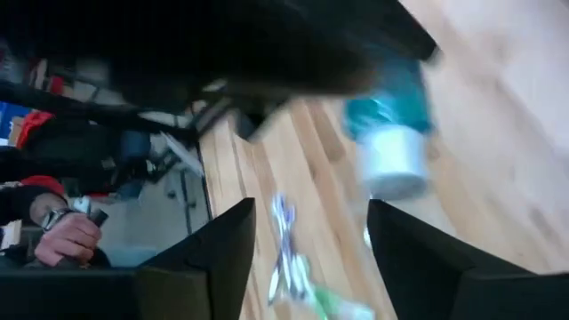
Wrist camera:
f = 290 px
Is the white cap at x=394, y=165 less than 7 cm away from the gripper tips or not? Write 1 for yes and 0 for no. 1
